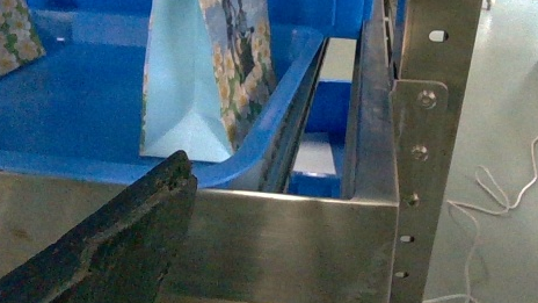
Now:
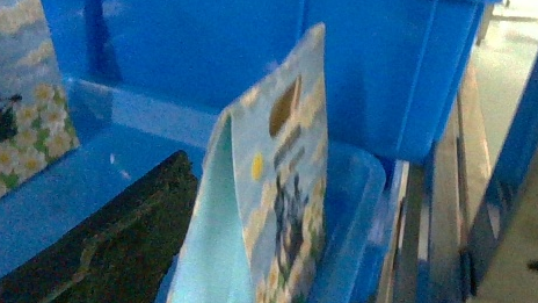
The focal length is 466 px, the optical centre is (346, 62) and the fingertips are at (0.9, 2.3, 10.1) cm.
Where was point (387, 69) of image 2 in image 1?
out of view
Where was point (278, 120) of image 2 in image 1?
out of view
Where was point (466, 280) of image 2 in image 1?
[392, 75]
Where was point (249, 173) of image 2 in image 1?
out of view
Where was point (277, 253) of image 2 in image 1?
[230, 48]
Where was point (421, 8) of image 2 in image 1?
out of view
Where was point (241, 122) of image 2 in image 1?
out of view
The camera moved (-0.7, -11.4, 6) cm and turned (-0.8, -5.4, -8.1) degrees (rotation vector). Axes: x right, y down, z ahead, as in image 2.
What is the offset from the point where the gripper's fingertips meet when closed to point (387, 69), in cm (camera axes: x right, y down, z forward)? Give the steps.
Same point in image 1: out of view, so can't triangulate
Depth by eye ≈ 36.8 cm
Right of the camera = (x − centre x) × depth / focal length = (387 − 346) × 36.8 / 466 = 3.2 cm
Down from the camera = (y − centre y) × depth / focal length = (69 − 62) × 36.8 / 466 = 0.6 cm
From the fingertips = (right, down, depth) − fingertips = (3.2, 0.6, 36.8) − (0.9, 2.3, 10.1) = (2.3, -1.7, 26.7) cm
Between the fingers? no
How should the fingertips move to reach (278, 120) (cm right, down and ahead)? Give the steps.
Same point in image 1: out of view, so can't triangulate
Depth by eye ≈ 21.1 cm
Right of the camera = (x − centre x) × depth / focal length = (278 − 346) × 21.1 / 466 = -3.1 cm
Down from the camera = (y − centre y) × depth / focal length = (120 − 62) × 21.1 / 466 = 2.6 cm
From the fingertips = (right, down, depth) − fingertips = (-3.1, 2.6, 21.1) − (0.9, 2.3, 10.1) = (-4.0, 0.3, 11.0) cm
Between the fingers? no
